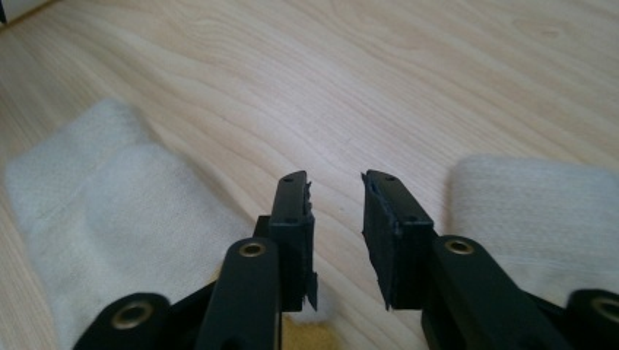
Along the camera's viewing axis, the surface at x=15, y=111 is 20.9 centimetres out.
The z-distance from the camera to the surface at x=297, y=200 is 8.5 centimetres.
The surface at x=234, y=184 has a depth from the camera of 17.4 centimetres.
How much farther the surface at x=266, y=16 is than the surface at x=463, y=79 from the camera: 3.7 centimetres.
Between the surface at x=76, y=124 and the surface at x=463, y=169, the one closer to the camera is the surface at x=463, y=169.
